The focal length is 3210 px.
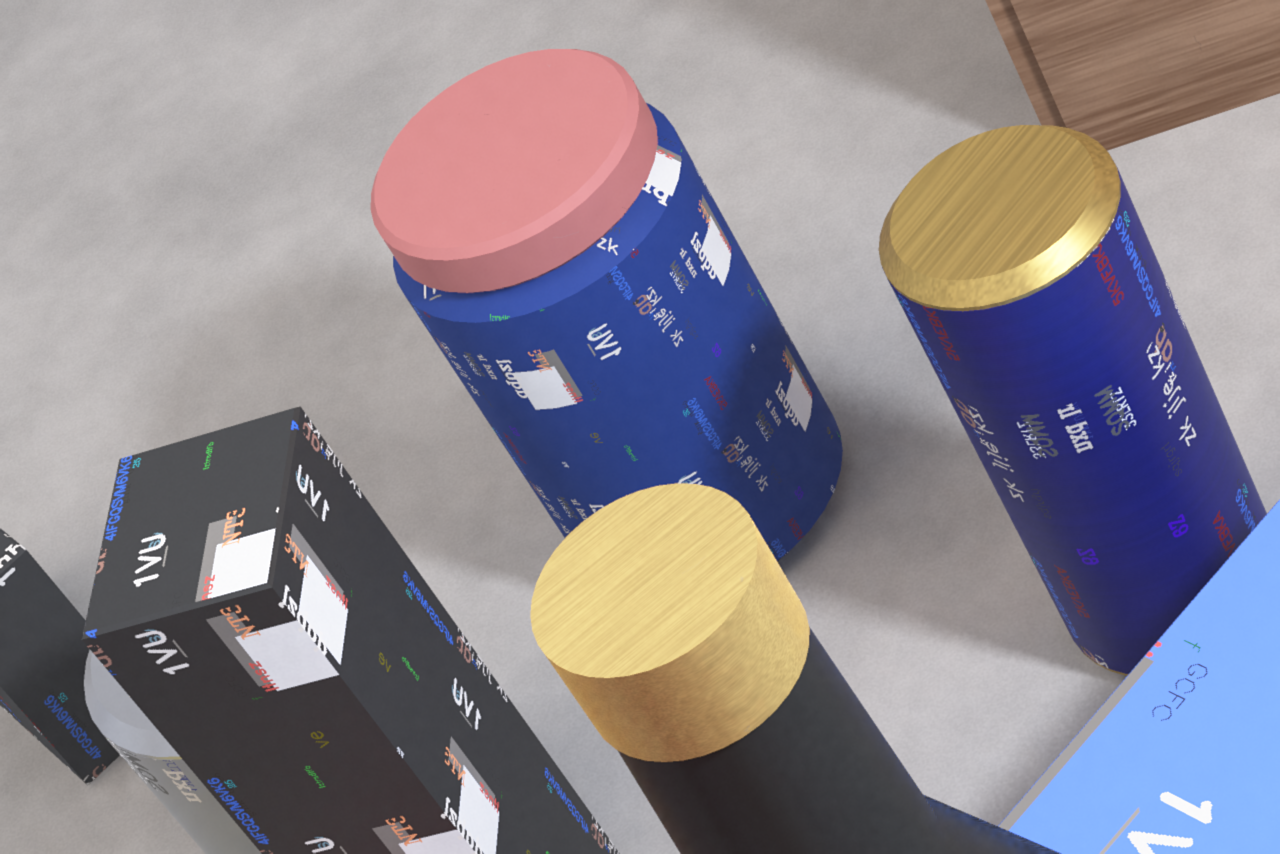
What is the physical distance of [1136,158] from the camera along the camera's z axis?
86.4 centimetres

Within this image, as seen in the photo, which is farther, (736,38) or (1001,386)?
(736,38)

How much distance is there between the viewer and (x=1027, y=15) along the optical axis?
0.84 meters

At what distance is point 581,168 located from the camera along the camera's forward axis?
0.74 meters

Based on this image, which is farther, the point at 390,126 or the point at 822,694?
the point at 390,126

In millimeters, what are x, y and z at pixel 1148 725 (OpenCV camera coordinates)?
(101, 59, 634)

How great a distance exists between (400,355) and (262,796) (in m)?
0.33

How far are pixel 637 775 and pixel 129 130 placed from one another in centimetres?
71.8

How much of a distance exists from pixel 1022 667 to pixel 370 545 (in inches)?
7.96

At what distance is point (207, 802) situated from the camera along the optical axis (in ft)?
2.33

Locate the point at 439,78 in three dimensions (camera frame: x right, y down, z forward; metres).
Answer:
(-0.064, -0.112, 1.027)

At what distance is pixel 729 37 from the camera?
3.207ft

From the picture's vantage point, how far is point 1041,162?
0.67 meters

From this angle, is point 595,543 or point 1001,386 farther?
point 1001,386

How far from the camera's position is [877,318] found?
2.835 feet

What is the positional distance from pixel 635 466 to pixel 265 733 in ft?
0.63

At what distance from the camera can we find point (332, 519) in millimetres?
608
